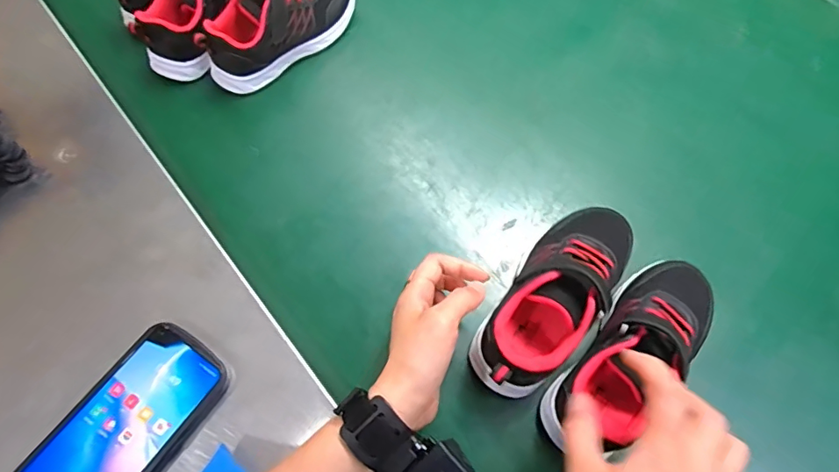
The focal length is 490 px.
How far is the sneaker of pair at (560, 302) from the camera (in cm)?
41.0
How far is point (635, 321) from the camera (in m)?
0.350
